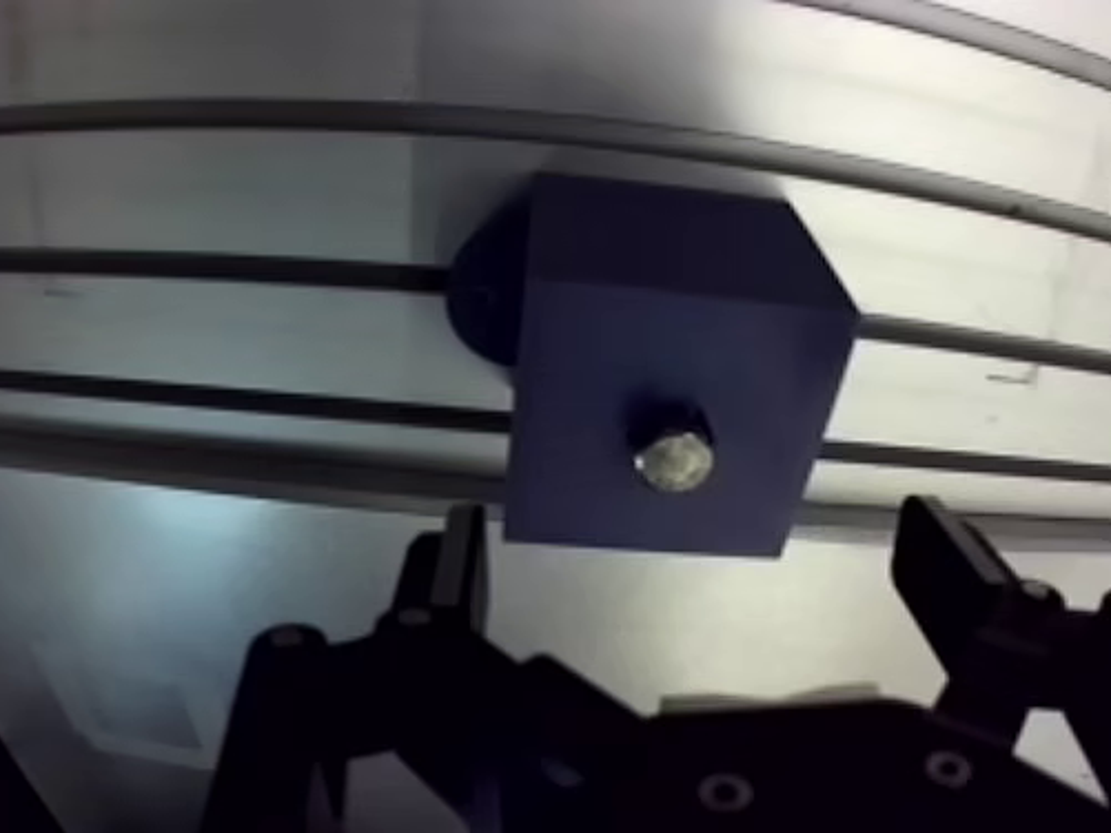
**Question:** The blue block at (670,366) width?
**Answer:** 7.3 cm

